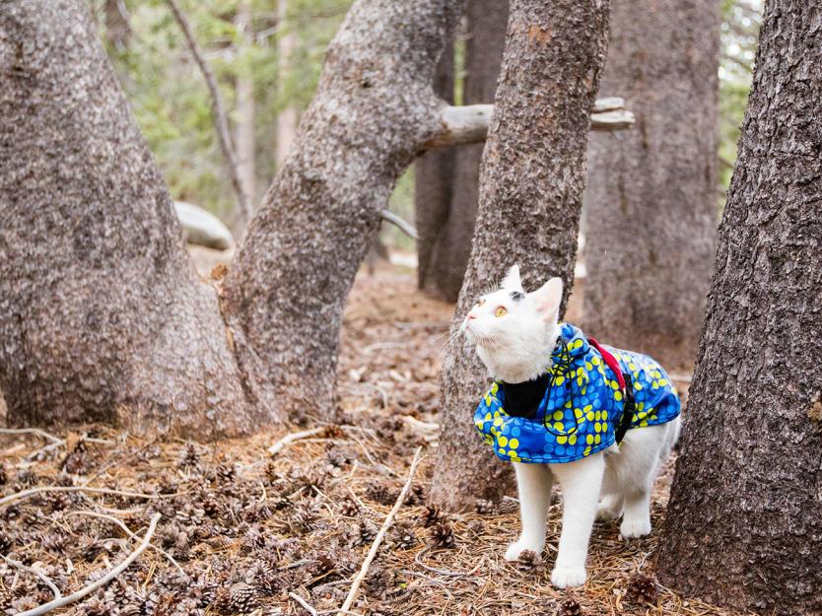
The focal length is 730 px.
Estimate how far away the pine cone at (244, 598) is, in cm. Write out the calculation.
Edge pixels: (242, 582), (242, 612)
Real size ≈ 9.9 cm
Size in pixels = 612 - 582 = 30 px
Depth = focal length · real size / size in pixels = 730 · 9.9 / 30 = 240.9 cm
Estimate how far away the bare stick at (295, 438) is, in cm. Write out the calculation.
Edge pixels: (267, 453), (323, 427)
Real size ≈ 32.0 cm
Size in pixels = √((323 - 267)² + (453 - 427)²) = 62 px
Depth = focal length · real size / size in pixels = 730 · 32.0 / 62 = 376.8 cm
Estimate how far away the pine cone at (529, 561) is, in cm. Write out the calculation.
Edge pixels: (516, 562), (545, 562)
Real size ≈ 10.0 cm
Size in pixels = 545 - 516 = 29 px
Depth = focal length · real size / size in pixels = 730 · 10.0 / 29 = 251.7 cm
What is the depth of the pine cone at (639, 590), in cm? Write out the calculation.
Edge pixels: (626, 589), (657, 589)
Real size ≈ 10.0 cm
Size in pixels = 657 - 626 = 31 px
Depth = focal length · real size / size in pixels = 730 · 10.0 / 31 = 235.5 cm
